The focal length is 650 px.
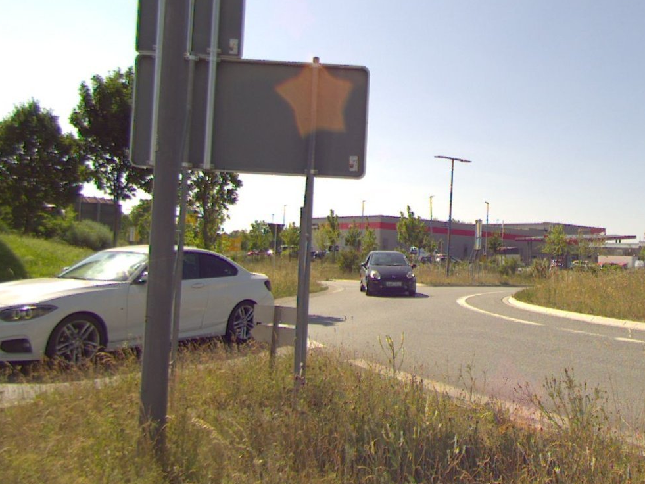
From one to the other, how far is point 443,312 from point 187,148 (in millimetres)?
9118

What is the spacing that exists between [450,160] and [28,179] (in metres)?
28.5

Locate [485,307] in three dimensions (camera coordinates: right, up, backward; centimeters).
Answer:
(388, -150, -1502)

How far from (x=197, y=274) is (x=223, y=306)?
591mm

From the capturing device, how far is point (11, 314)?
8193mm

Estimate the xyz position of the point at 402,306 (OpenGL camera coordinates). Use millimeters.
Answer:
(1910, -1466, -15257)

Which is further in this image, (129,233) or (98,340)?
(129,233)

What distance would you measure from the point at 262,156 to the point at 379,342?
476 cm

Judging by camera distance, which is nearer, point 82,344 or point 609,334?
point 82,344

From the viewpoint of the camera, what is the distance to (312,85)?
212 inches

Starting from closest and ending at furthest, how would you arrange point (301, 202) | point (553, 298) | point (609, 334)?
point (301, 202) < point (609, 334) < point (553, 298)

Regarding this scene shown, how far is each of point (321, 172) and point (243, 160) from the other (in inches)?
25.1

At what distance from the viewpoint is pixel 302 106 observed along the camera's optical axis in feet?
17.8

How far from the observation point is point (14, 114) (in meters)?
45.3

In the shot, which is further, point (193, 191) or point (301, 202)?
point (193, 191)

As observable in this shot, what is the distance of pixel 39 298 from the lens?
8306 mm

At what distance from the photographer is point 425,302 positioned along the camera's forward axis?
16541 mm

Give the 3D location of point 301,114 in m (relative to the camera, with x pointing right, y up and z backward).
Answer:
(-0.16, 1.01, -5.44)

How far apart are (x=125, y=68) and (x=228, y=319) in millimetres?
5086

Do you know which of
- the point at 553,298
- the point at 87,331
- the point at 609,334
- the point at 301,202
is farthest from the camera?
the point at 553,298

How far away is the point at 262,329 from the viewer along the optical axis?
5878 millimetres

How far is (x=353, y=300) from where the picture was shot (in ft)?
55.8

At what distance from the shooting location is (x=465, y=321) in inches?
470
